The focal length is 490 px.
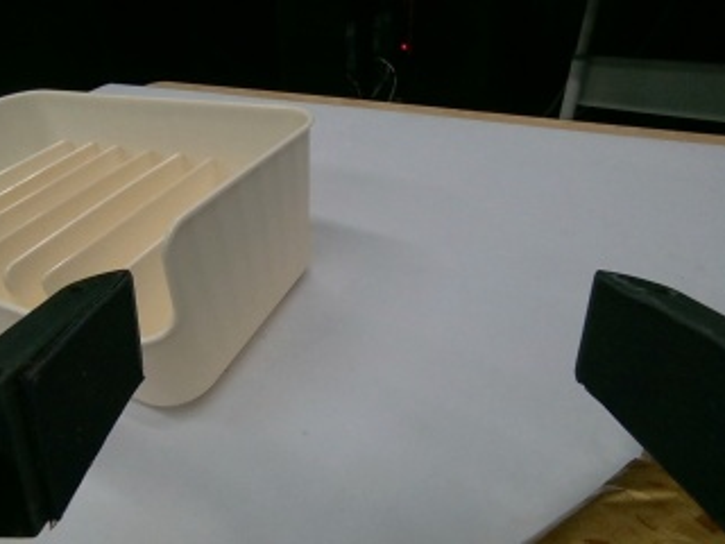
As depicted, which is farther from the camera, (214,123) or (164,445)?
(214,123)

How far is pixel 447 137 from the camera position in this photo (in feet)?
1.426

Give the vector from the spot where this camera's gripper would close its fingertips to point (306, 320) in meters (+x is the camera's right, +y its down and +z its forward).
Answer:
(-0.027, 0.019, 0.145)

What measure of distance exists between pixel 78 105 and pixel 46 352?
0.296m

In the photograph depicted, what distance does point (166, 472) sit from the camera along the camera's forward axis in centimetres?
19.1

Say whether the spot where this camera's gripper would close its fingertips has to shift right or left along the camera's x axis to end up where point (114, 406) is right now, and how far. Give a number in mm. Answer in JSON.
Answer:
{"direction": "left", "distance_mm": 39}

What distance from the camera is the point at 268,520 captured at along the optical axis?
6.96 inches

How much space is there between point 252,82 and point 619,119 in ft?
3.735

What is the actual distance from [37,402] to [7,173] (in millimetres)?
297

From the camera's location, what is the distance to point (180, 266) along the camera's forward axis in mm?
170

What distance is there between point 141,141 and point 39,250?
0.357 ft

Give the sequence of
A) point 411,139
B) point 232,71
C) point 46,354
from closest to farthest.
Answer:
1. point 46,354
2. point 411,139
3. point 232,71

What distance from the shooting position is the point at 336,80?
1649mm

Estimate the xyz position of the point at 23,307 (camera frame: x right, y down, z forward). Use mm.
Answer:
(-144, 15, 195)

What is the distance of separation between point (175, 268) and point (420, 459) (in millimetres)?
118

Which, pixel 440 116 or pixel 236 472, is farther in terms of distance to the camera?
pixel 440 116

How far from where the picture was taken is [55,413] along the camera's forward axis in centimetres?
6.2

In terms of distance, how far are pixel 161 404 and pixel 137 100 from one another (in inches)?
7.06

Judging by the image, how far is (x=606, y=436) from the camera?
0.201 metres

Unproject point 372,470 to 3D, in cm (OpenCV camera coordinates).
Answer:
(0.4, 7.7, 19.1)

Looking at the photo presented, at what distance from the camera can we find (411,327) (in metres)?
0.251

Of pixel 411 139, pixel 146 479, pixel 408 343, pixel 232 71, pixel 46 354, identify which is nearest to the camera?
pixel 46 354

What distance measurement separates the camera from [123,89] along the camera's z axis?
60.7 centimetres

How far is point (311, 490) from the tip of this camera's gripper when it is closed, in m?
0.107

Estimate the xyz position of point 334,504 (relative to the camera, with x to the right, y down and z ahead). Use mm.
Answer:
(-11, 86, 181)

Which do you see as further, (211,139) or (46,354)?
(211,139)

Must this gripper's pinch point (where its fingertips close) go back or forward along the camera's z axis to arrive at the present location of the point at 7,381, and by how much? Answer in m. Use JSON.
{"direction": "back", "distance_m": 0.058}
